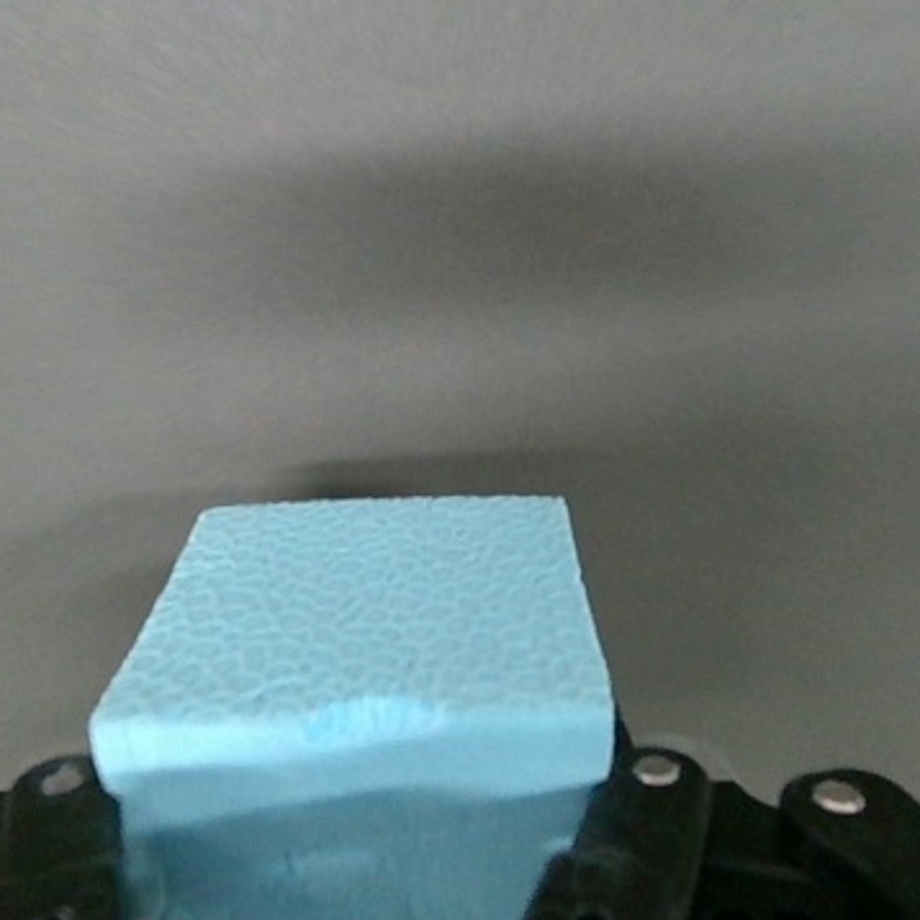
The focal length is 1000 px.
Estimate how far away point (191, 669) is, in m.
0.116
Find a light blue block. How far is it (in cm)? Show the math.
Position in the image: (353, 725)
Edges: (91, 728), (612, 728)
Span in the image = 612 - 91 = 521 px
Real span ≈ 5.7 cm
Distance = focal length · real span / span in the image = 1000 · 5.7 / 521 = 10.9 cm
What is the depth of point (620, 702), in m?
0.212
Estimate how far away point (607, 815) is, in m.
0.106
